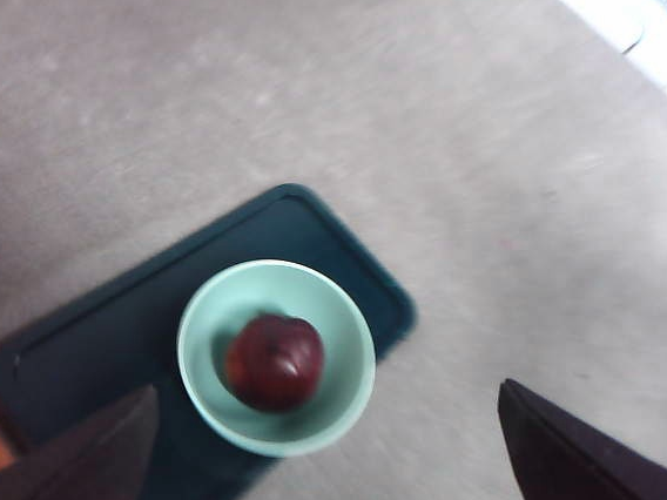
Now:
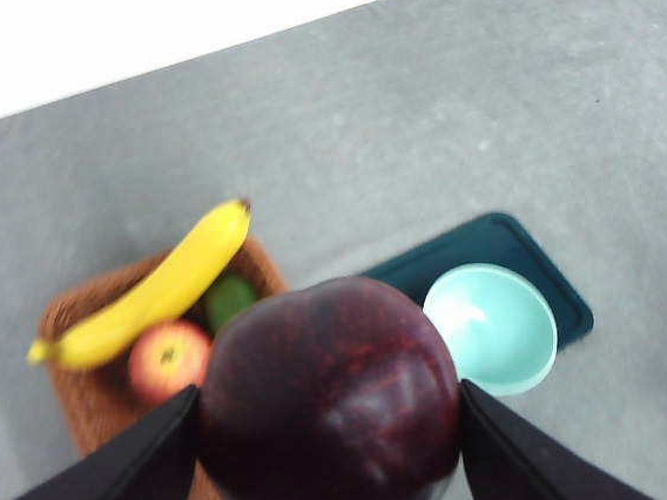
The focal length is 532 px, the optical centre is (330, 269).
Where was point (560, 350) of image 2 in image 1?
[381, 357]
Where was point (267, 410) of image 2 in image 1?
moved
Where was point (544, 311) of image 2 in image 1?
[355, 314]
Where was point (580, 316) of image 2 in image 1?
[400, 308]
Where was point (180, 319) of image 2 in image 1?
out of view
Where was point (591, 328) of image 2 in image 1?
[413, 320]
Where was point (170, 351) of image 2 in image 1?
out of view
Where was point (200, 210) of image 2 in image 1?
out of view
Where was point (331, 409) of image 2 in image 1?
moved
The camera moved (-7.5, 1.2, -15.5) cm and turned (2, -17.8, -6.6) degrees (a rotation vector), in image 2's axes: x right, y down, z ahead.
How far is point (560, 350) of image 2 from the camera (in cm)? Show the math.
Match in image 1: (381, 357)
Lens distortion: small
With the camera's turn undone = (381, 357) rotated by (-2, 17.8, 6.6) degrees = (546, 400)
Disparity in y = 400 - 350 = 50 px
Pixels from centre = 400 - 269 = 131 px
Depth = (focal length * move down - pixels from centre * move ahead) / disparity = (532 * 1.2 - 131 * (-15.5)) / 50 = (638.4 - (-2030.5)) / 50 = 2668.9 / 50 = 53.4 cm
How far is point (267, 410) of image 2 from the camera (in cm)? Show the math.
Match in image 1: it moved, so can't triangulate
Depth by eye ~ 9.6 cm
